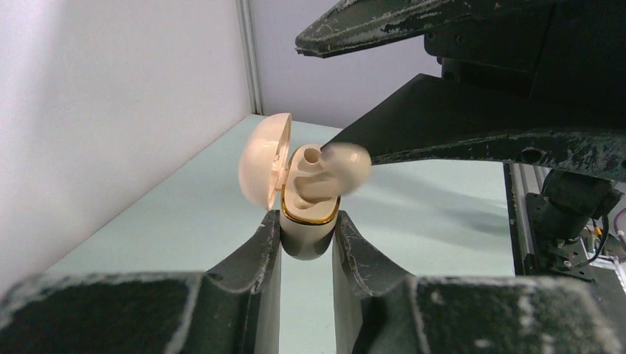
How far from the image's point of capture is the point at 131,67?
1.981 ft

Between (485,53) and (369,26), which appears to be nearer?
(369,26)

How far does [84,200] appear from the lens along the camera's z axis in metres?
0.563

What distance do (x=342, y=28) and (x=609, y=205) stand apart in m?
0.550

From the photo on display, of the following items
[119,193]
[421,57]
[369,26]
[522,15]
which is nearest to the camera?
[369,26]

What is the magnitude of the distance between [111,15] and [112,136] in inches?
8.37

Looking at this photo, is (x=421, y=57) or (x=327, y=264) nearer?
(x=327, y=264)

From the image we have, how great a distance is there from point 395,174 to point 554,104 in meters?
0.603

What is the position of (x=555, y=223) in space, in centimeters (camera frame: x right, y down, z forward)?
(39.7, 7.7, 51.9)

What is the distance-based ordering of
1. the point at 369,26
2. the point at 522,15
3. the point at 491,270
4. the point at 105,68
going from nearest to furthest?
the point at 369,26 < the point at 522,15 < the point at 491,270 < the point at 105,68

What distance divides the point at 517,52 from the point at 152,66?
2.264 ft

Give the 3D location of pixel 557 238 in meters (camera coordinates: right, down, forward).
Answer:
(0.403, 0.102, 0.523)

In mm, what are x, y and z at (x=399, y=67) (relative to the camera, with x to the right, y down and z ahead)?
(213, -279, 804)

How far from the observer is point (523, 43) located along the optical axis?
120 millimetres

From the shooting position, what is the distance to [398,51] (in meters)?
0.785

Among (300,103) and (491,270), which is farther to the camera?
(300,103)

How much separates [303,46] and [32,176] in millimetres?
580

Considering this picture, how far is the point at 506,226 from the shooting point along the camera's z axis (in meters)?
0.579

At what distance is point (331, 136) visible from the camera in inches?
34.01

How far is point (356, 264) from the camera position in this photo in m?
0.087

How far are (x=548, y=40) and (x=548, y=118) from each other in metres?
0.028

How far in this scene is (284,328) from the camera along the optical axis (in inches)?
16.82

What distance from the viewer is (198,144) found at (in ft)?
2.661
